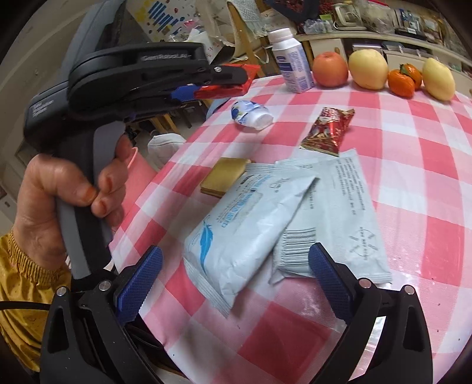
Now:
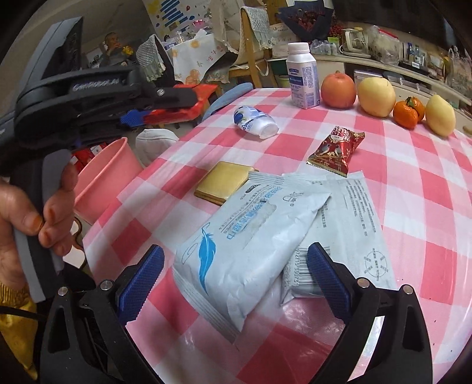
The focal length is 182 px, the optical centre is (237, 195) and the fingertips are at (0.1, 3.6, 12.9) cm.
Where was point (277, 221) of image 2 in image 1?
[263, 208]
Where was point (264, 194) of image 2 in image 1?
[255, 183]
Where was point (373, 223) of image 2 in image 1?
[363, 201]
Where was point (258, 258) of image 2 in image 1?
[246, 242]
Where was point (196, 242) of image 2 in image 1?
[198, 232]
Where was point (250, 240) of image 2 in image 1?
[238, 226]
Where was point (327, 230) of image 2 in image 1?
[314, 211]
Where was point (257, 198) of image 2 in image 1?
[249, 188]
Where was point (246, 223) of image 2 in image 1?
[237, 212]
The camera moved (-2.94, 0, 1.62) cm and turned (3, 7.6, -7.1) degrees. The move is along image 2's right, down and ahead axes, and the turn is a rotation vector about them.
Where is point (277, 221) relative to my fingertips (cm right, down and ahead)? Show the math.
Same point in image 1: (263, 208)
Lens distortion: small
Corrected for the turn = (263, 208) rotated by (-3, -7.6, 7.1) degrees = (236, 219)
Parallax in x = 236 - 277 = -41 px
Pixels from centre = 236 - 237 = -1 px
Depth = (focal length · move right - pixels from centre · move ahead) / parallax = (182 · (-2.94) - (-1) · 1.62) / (-41) = (-535.08 - (-1.62)) / (-41) = -533.46 / (-41) = 13.0 cm
Right of the camera = (x - centre x) · depth / focal length = (277 - 237) · 13.0 / 182 = 2.9 cm
Down from the camera = (y - centre y) · depth / focal length = (221 - 195) · 13.0 / 182 = 1.9 cm
From the fingertips = (right, down, depth) - fingertips = (2.9, 1.9, 13.0) - (0.1, 3.6, 12.9) = (2.8, -1.7, 0.1) cm
Between the fingers? maybe
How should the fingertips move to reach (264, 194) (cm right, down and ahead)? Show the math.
Same point in image 1: (255, 183)
Lens distortion: small
Corrected for the turn = (255, 183) rotated by (-3, -7.6, 7.1) degrees = (232, 193)
Parallax in x = 232 - 264 = -32 px
Pixels from centre = 232 - 237 = -5 px
Depth = (focal length · move right - pixels from centre · move ahead) / parallax = (182 · (-2.94) - (-5) · 1.62) / (-32) = (-535.08 - (-8.1)) / (-32) = -526.98 / (-32) = 16.5 cm
Right of the camera = (x - centre x) · depth / focal length = (264 - 237) · 16.5 / 182 = 2.4 cm
Down from the camera = (y - centre y) · depth / focal length = (194 - 195) · 16.5 / 182 = -0.1 cm
From the fingertips = (right, down, depth) - fingertips = (2.4, -0.1, 16.5) - (0.1, 3.6, 12.9) = (2.3, -3.7, 3.6) cm
Between the fingers? no
